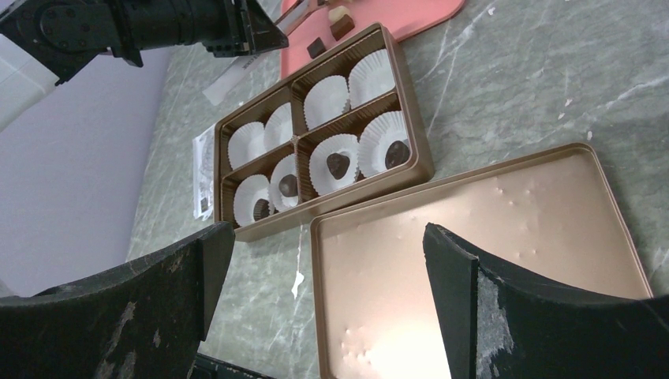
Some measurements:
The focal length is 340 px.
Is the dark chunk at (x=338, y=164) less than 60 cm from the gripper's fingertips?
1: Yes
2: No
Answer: 1: Yes
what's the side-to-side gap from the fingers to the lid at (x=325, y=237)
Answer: 1.5 cm left
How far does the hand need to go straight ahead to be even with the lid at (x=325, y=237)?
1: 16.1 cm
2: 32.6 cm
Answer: 1: 16.1 cm
